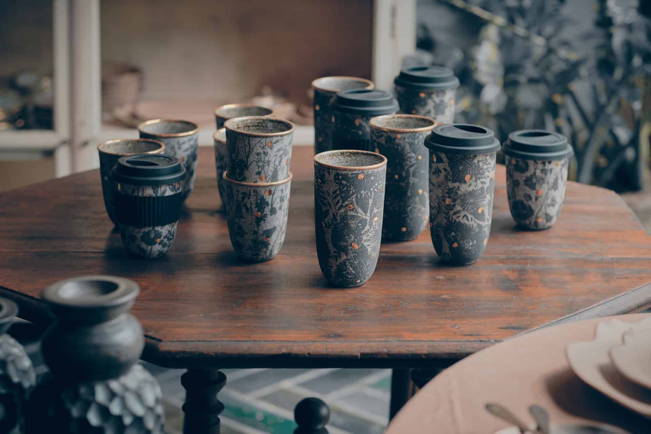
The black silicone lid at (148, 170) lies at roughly 4 ft from the camera.
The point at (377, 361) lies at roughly 4 ft from the camera.
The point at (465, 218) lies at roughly 4 ft from the camera.
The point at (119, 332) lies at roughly 3 ft from the camera.
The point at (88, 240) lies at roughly 5 ft from the camera.
